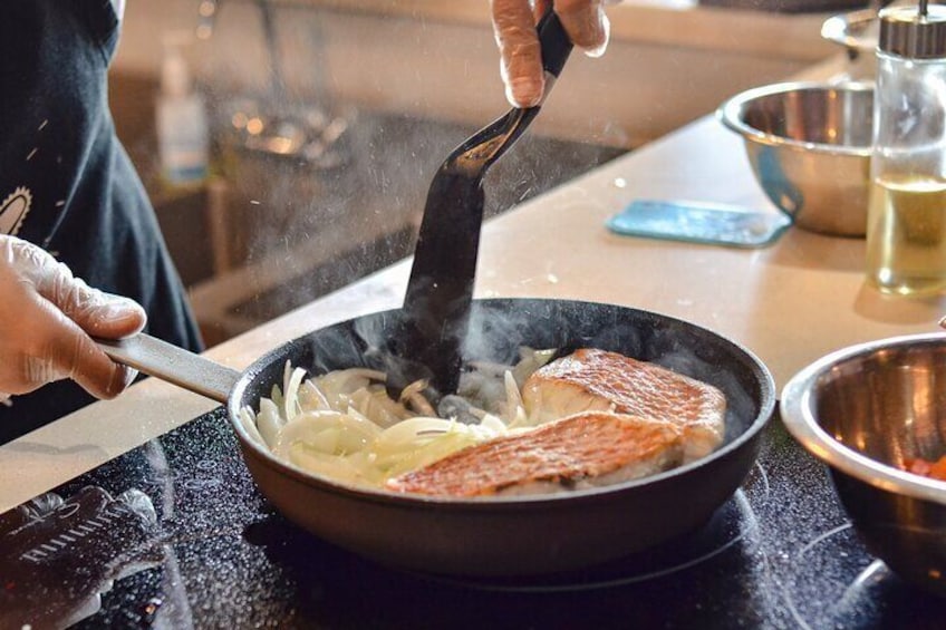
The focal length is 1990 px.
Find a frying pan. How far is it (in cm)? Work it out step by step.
Pixel: (495, 516)
Endpoints: (110, 355), (758, 449)
Size in pixels = √((758 - 110)² + (449 - 355)²) = 655 px
Actual size ≈ 33.8 cm
Distance from the camera = focal length × actual size / size in pixels = 1990 × 33.8 / 655 = 102.7 cm
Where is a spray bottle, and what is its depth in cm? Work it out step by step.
Pixel: (181, 118)
Endpoints: (172, 34), (186, 184)
Size in pixels = √((186 - 172)² + (184 - 34)²) = 151 px
Actual size ≈ 18.5 cm
Distance from the camera = focal length × actual size / size in pixels = 1990 × 18.5 / 151 = 243.8 cm
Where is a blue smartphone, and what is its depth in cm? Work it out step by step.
Pixel: (698, 222)
Endpoints: (611, 217), (790, 224)
Size in pixels = √((790 - 611)² + (224 - 217)²) = 179 px
Actual size ≈ 14.0 cm
Distance from the camera = focal length × actual size / size in pixels = 1990 × 14.0 / 179 = 155.6 cm
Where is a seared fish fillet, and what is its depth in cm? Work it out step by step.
Pixel: (552, 458)
Endpoints: (387, 483), (679, 438)
Size in pixels = √((679 - 387)² + (483 - 438)²) = 295 px
Actual size ≈ 15.5 cm
Distance from the camera = focal length × actual size / size in pixels = 1990 × 15.5 / 295 = 104.6 cm
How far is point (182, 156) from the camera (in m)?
2.411
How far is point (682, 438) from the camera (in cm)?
105.8
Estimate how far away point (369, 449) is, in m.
1.106
